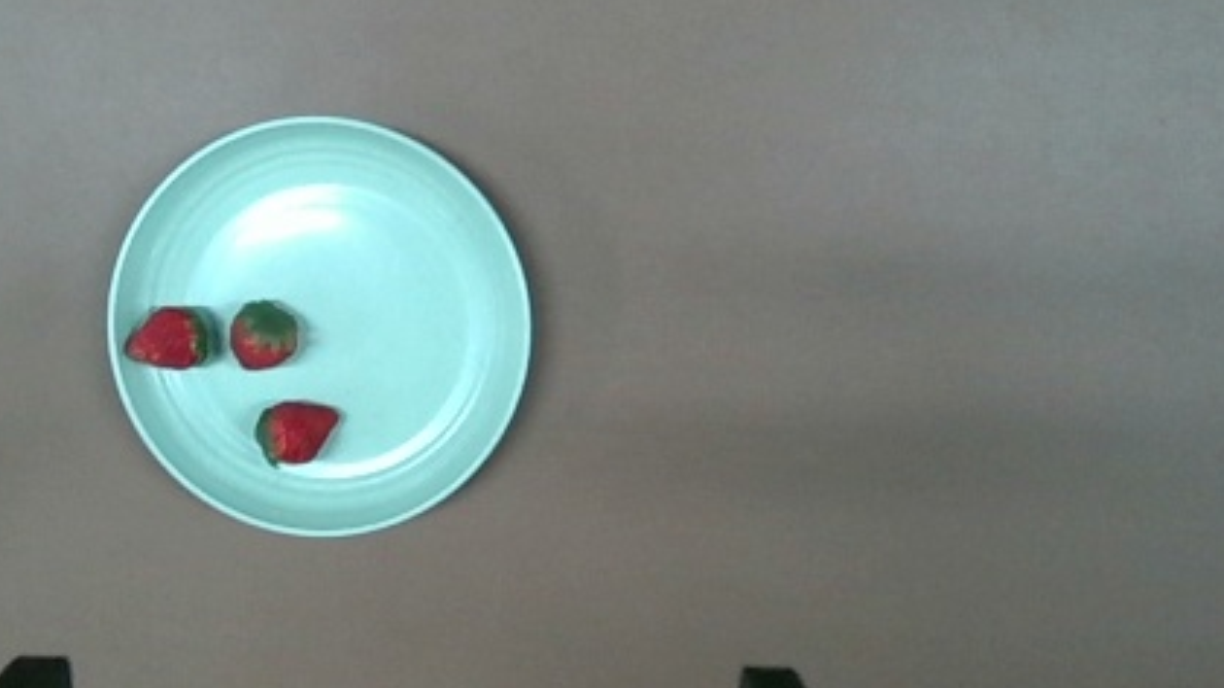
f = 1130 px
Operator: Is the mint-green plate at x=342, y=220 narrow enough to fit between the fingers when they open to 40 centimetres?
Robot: yes
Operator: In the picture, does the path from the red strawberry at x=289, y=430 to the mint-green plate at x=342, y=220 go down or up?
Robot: up
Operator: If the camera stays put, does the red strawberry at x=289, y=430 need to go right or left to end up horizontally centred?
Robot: right
